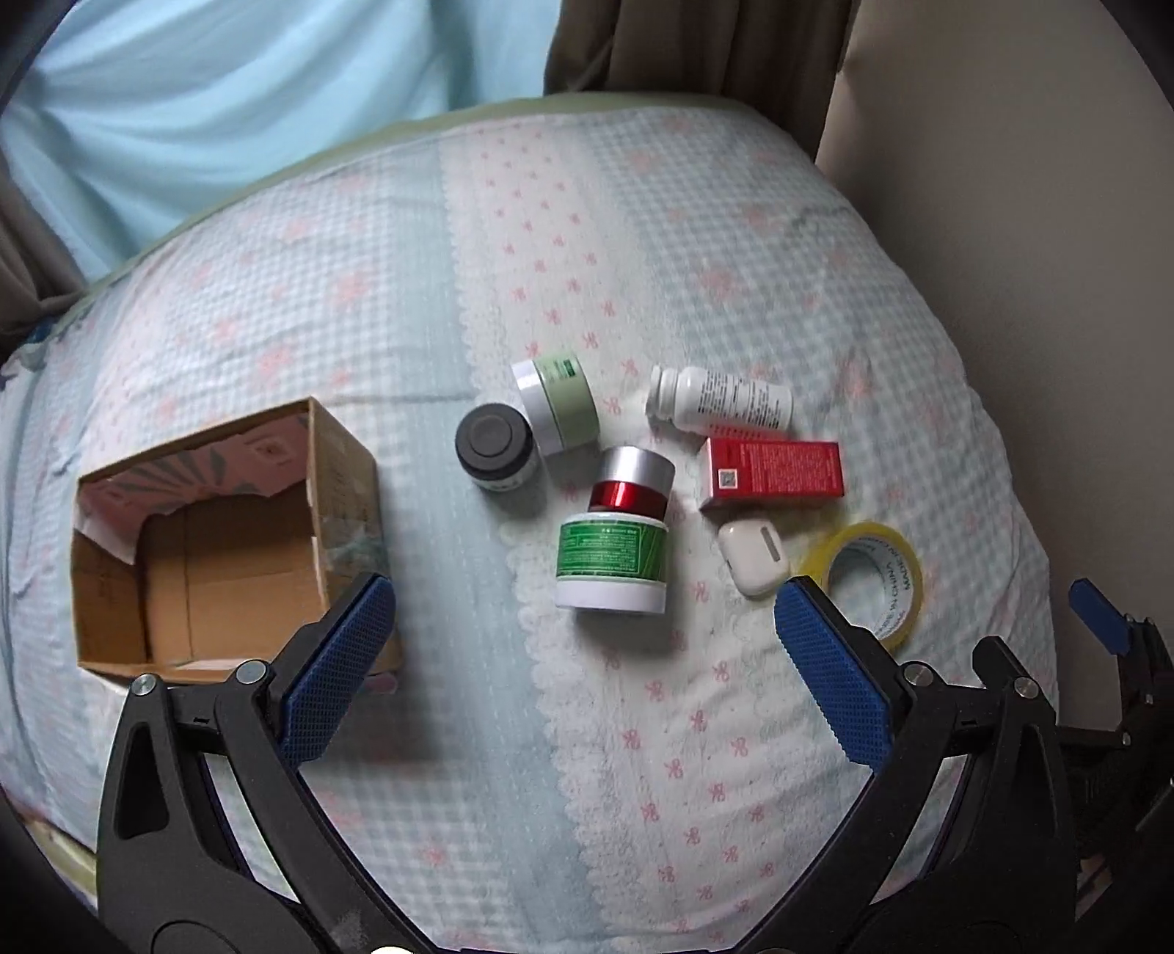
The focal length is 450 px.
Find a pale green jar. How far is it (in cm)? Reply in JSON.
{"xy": [560, 403], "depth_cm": 28.4}
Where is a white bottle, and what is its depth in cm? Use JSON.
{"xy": [723, 399], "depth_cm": 30.3}
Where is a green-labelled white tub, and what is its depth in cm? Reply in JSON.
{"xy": [610, 563], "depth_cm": 24.6}
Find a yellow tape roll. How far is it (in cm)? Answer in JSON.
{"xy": [864, 580], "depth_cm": 29.3}
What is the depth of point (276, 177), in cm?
47.0
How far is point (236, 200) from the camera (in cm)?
45.1
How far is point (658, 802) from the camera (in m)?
0.237
